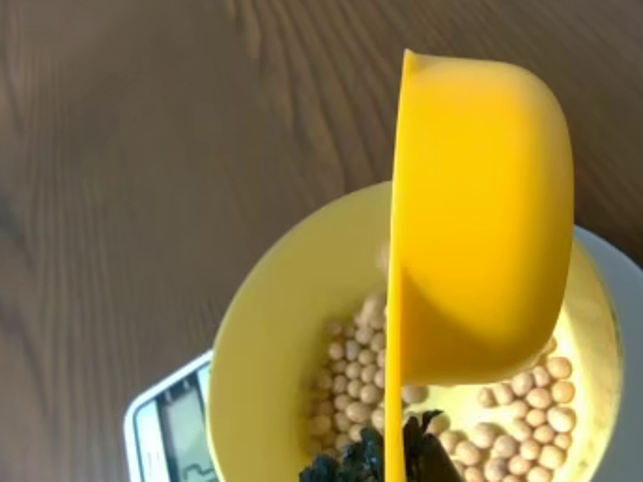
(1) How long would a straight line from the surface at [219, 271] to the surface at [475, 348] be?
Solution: It comes to 236 millimetres.
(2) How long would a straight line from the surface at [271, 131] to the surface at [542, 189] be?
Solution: It comes to 281 millimetres.
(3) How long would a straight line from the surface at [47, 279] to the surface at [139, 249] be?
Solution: It comes to 64 millimetres.
